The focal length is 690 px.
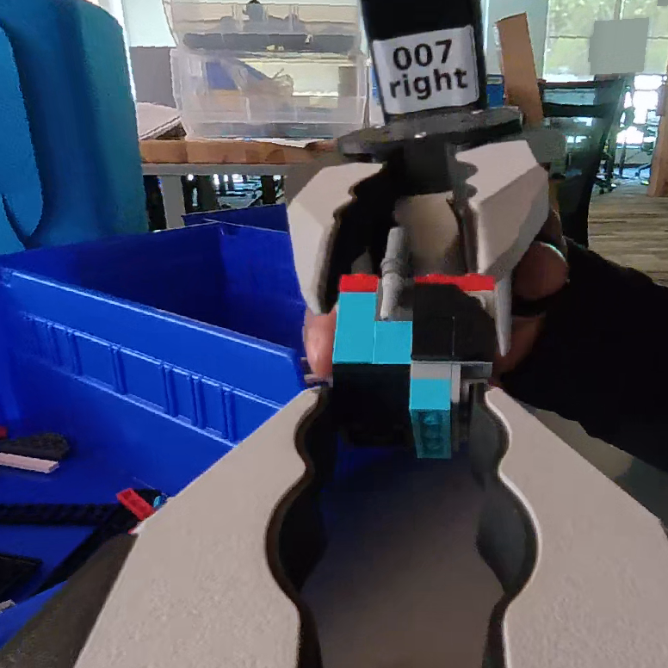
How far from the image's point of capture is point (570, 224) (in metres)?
2.012

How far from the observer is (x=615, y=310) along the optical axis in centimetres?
33.4

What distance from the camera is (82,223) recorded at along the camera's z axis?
22.47 inches

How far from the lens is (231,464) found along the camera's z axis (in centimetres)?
10.8

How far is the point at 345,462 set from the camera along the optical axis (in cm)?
40.2

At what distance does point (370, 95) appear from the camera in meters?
1.622

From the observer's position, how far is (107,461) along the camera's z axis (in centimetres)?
42.4

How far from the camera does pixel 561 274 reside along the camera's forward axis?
0.264m

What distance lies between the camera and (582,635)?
0.071m
